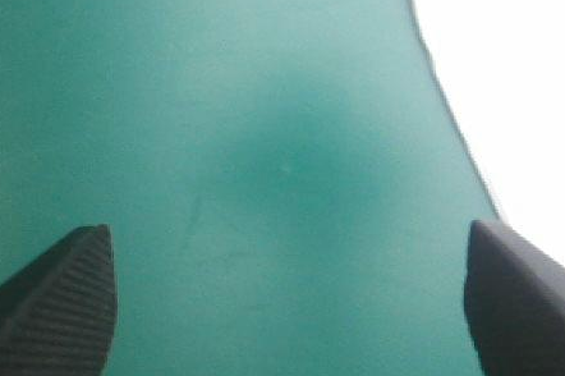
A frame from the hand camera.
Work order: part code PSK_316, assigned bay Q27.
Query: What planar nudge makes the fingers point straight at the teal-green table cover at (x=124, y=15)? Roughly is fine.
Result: Move 6 cm to the left and 2 cm up.
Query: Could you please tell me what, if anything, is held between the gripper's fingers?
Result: Nothing; the gripper appears empty.
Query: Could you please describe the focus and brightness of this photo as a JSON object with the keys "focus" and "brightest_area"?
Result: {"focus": "soft and slightly blurry", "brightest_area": "the white area at the upper right"}
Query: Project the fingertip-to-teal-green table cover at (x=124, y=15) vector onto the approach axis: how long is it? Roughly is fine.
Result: That'd be 14 cm.
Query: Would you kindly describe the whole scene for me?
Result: The view looks onto a mostly plain teal-green surface with a few faint marks. A bright white area with a slanting edge fills the upper right, and two dark, ridged gripper fingers show at the lower left and lower right.
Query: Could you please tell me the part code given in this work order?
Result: The part code in the work order is PSK_316.
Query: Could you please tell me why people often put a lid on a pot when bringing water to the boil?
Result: A lid traps heat and steam, so the water boils sooner and uses less energy.
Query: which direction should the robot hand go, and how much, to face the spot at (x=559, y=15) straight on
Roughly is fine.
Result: Jog 10 cm to the right and 2 cm up.
